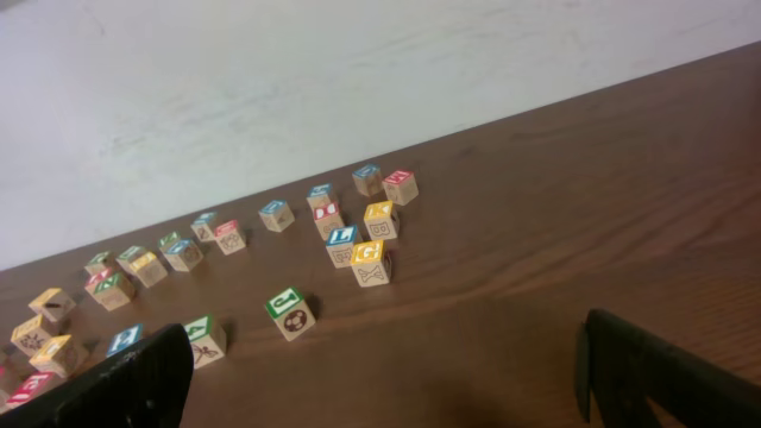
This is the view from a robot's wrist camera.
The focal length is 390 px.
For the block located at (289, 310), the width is 0.03 m.
